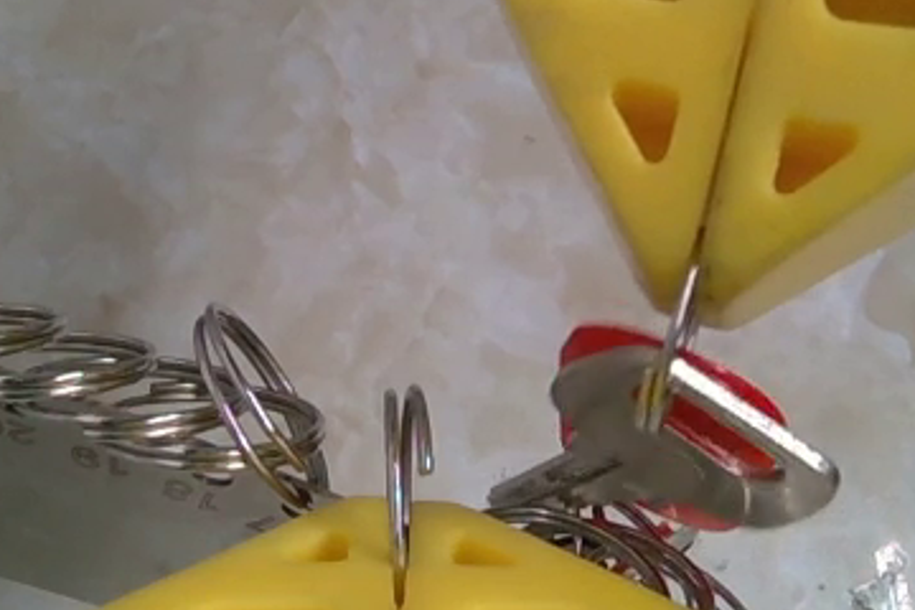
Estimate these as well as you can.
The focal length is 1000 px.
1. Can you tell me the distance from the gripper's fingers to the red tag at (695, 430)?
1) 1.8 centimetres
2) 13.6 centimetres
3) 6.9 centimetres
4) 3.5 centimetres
4
